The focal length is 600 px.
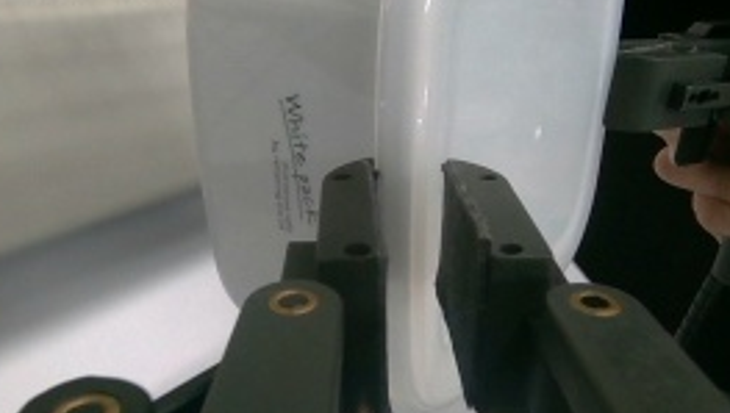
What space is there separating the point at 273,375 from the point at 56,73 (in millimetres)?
345

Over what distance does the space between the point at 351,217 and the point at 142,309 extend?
0.838ft

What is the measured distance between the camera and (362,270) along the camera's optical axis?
80mm

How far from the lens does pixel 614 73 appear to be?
195 mm

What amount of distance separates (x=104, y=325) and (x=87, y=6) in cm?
21.4

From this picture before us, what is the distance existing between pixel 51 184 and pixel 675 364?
315 millimetres

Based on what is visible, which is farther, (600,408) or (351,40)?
(351,40)

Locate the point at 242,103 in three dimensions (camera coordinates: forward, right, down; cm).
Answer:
(15.6, -3.1, -2.6)

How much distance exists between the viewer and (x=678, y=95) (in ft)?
0.64

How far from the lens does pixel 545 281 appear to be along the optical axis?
8.0cm

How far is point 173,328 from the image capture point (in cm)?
31.8

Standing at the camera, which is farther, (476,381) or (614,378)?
(476,381)

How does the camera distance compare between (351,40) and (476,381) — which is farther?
(351,40)

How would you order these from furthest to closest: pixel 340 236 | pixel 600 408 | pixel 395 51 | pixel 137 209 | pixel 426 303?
pixel 137 209, pixel 426 303, pixel 395 51, pixel 340 236, pixel 600 408

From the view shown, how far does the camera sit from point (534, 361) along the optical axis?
3.21 inches

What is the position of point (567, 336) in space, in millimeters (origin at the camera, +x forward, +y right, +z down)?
(69, 23, 15)

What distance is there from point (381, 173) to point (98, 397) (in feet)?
0.23

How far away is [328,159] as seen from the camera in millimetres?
143

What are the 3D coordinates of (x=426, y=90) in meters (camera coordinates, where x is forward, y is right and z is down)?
(0.109, 0.011, -0.021)

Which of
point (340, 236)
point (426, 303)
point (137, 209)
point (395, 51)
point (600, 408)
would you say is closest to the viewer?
point (600, 408)

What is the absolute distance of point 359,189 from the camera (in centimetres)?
10.1

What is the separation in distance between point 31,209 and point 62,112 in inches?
2.64

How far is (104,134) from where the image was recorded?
1.131 feet
